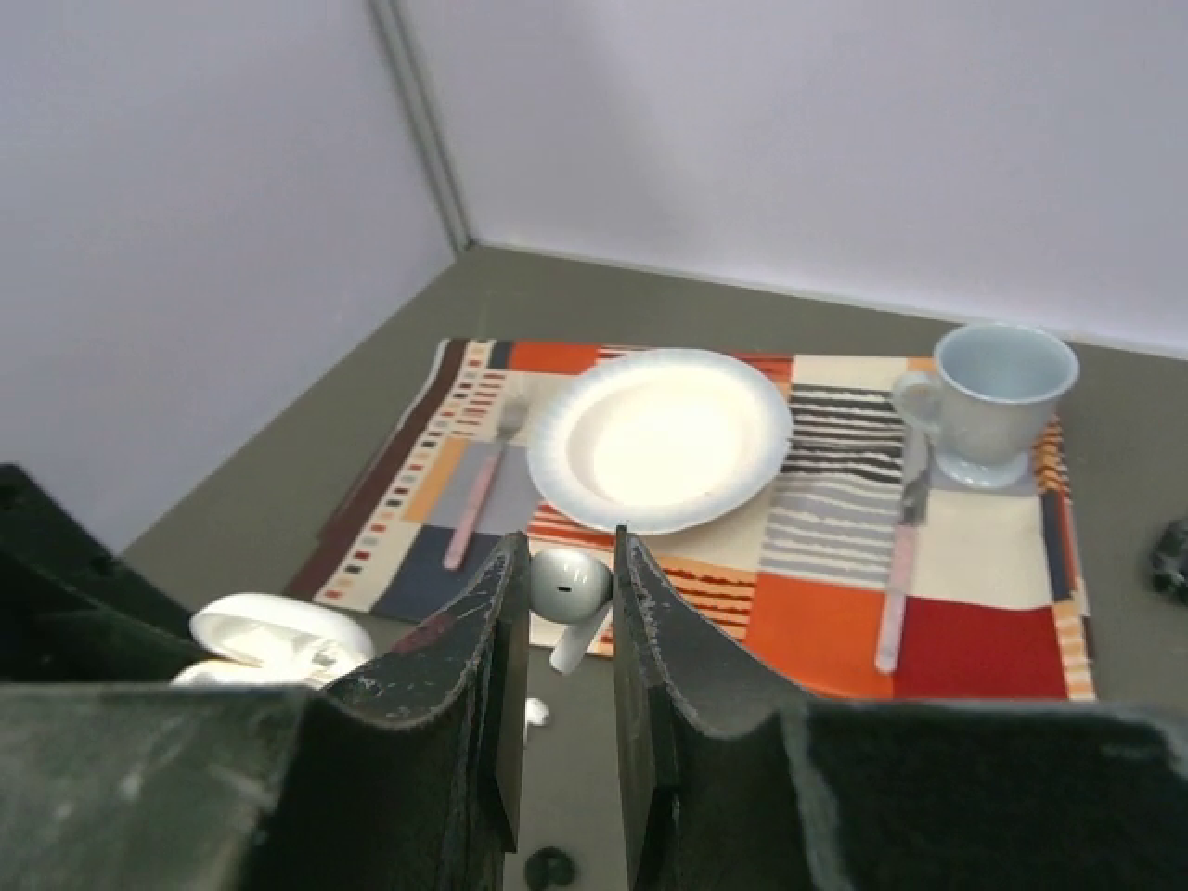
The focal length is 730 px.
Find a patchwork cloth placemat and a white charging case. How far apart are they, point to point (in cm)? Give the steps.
Patchwork cloth placemat: pixel (789, 574), depth ≈ 50.5 cm
White charging case: pixel (270, 639), depth ≈ 21.0 cm
Difference in the image plane ≈ 23.2 cm
Depth difference = 50.5 − 21.0 = 29.5 cm
Total distance = √(difference in the image plane² + depth difference²) = √(23.2² + 29.5²) = 37.5 cm
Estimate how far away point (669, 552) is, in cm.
53.5
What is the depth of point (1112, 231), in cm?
58.1
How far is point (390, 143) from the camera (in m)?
0.850
